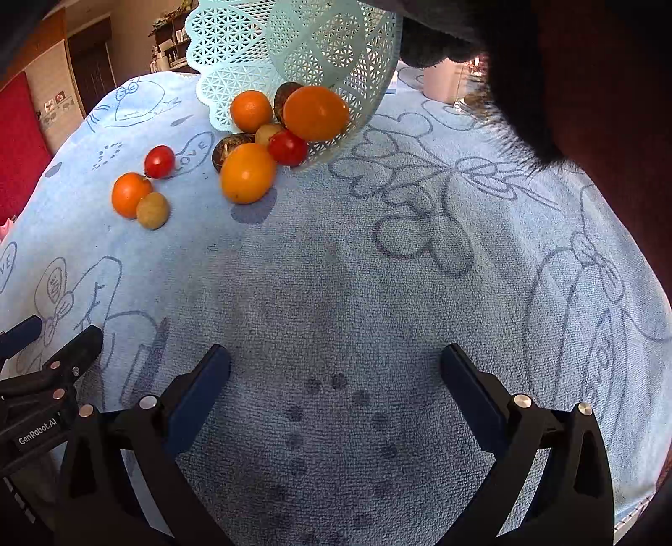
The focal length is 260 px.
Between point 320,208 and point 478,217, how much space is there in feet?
0.358

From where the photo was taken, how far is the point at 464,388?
8.2cm

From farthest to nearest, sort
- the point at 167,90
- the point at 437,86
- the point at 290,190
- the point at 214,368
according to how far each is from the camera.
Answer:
the point at 167,90 → the point at 437,86 → the point at 290,190 → the point at 214,368

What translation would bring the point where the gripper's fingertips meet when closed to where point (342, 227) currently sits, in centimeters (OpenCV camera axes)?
(0.4, -6.5, 2.1)

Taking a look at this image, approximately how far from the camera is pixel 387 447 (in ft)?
0.280

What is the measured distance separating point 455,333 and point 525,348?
0.045 metres

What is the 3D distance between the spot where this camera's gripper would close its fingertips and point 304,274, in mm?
41

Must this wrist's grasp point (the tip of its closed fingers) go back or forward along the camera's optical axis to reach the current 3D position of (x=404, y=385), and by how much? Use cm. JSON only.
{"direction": "back", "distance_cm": 2.8}

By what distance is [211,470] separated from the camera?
0.248ft

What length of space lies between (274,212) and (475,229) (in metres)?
0.132

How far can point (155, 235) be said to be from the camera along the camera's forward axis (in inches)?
5.98

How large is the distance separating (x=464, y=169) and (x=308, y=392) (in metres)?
0.206

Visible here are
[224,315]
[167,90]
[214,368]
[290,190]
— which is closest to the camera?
[214,368]

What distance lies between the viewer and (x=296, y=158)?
162 millimetres

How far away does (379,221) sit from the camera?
0.152 meters

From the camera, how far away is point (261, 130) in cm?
17.4

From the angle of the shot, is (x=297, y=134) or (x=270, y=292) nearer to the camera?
(x=270, y=292)

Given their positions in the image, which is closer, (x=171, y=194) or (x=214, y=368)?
(x=214, y=368)

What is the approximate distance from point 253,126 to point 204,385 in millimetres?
194

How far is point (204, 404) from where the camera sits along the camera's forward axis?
3.10 inches

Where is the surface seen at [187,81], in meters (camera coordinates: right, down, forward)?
(-0.302, -0.401, 0.356)

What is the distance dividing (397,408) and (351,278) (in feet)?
0.221

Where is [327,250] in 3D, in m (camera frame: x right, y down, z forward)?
(-0.003, -0.013, 0.141)

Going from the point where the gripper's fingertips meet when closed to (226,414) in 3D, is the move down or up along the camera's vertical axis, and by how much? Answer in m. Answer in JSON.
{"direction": "down", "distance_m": 0.023}

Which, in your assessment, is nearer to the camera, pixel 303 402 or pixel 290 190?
pixel 303 402

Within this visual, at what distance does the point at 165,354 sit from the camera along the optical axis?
10.6cm

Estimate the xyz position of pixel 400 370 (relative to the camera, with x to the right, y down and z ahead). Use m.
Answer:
(0.030, 0.042, 0.105)
